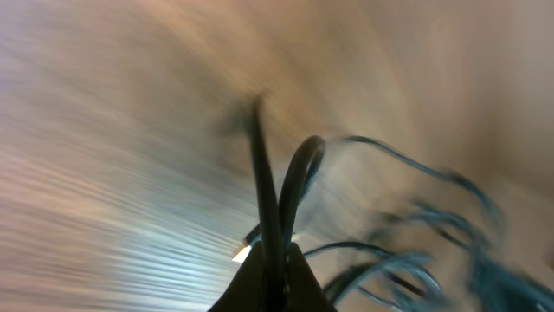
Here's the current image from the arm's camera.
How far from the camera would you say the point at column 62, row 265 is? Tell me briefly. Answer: About 218 mm.
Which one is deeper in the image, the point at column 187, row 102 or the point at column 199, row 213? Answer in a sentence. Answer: The more distant is the point at column 199, row 213.
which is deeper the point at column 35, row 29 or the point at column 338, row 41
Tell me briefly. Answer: The point at column 338, row 41.
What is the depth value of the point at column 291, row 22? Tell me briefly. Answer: Roughly 227 mm from the viewpoint.
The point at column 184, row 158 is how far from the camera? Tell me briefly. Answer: Roughly 232 mm.
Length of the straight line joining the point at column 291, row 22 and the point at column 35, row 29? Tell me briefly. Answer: ~167 mm
